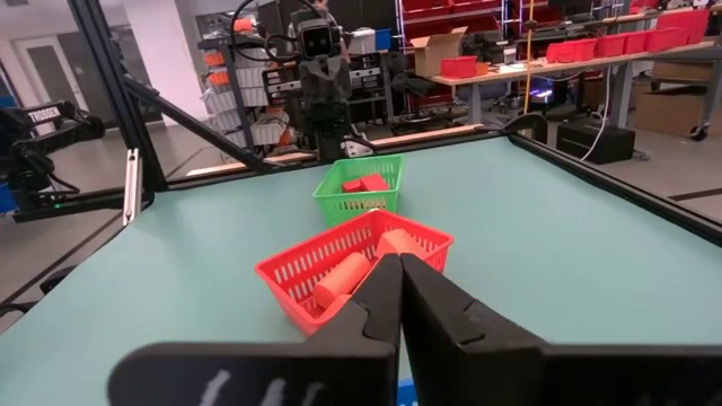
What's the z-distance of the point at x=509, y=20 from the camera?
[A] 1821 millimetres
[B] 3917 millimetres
B
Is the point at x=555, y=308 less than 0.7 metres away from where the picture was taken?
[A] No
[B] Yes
B
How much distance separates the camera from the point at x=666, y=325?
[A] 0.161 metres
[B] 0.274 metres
B
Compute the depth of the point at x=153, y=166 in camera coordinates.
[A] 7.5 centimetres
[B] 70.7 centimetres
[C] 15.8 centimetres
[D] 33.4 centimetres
B
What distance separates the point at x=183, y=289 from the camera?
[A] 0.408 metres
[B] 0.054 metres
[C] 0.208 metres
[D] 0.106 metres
A
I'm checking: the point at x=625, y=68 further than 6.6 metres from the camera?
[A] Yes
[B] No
B
